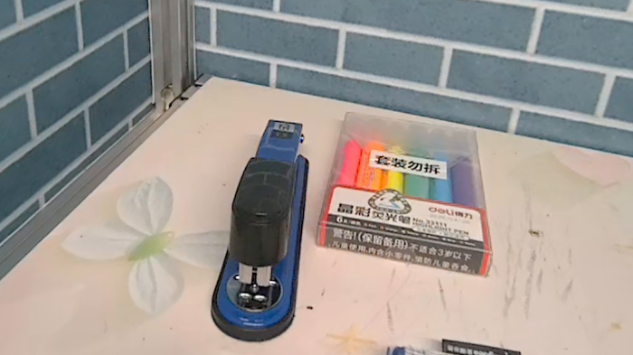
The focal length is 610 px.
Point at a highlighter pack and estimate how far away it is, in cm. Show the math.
Pixel: (407, 170)
Edge pixels: (330, 179), (484, 203)
Size in the image = √((484 - 330)² + (203 - 179)²) = 156 px
True size ≈ 9.4 cm
Distance from the camera = focal length × true size / size in the image = 610 × 9.4 / 156 = 36.8 cm
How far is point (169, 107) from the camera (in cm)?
55.4
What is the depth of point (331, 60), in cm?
52.9
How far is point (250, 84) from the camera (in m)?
0.518
